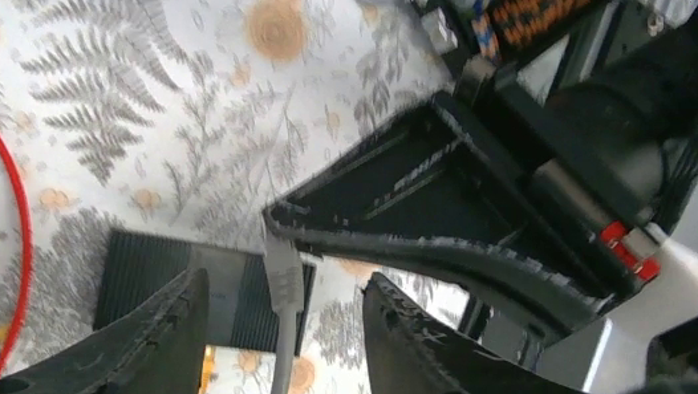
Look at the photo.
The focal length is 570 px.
further back: pixel (470, 29) or pixel (380, 255): Pixel (470, 29).
distance from camera to pixel (478, 117): 22.2 centimetres.
straight-line distance pixel (478, 117) to pixel (108, 137): 25.3 centimetres.
